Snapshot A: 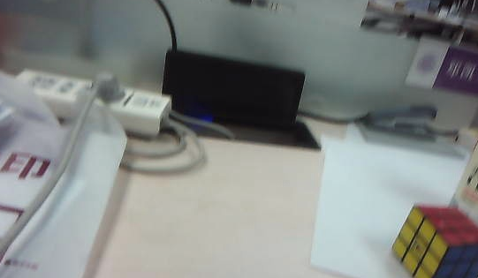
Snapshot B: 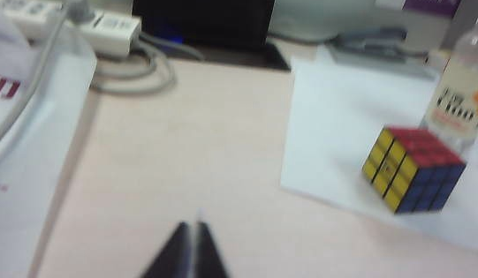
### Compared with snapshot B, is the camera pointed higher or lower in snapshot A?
Higher.

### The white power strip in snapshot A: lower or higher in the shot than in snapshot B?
Lower.

